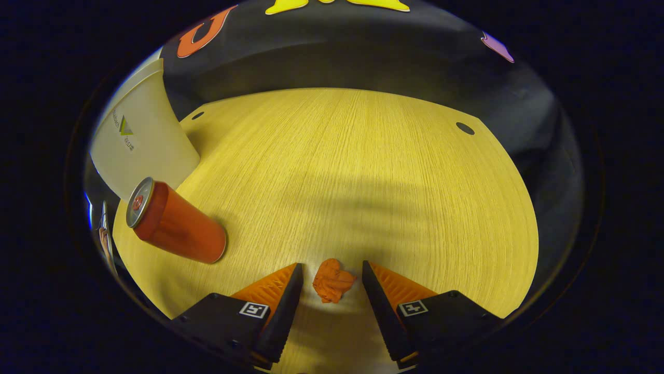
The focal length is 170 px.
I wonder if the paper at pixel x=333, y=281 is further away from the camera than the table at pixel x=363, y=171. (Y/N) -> N
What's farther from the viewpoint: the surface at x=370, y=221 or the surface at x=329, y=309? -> the surface at x=370, y=221
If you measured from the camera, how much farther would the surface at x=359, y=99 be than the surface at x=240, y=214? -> By about 16 cm.
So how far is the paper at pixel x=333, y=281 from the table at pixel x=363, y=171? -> Around 15 cm, point to point.
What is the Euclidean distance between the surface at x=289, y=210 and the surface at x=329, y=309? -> Around 12 cm, point to point.
